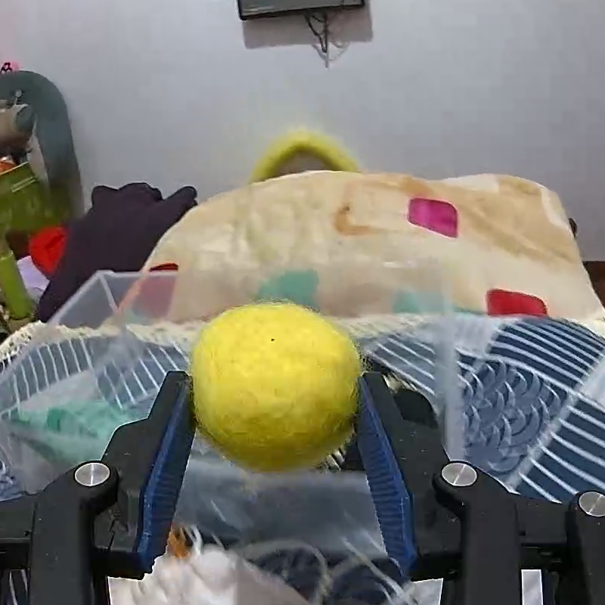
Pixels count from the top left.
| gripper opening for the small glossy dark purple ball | Not in this picture |
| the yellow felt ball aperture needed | 4 centimeters |
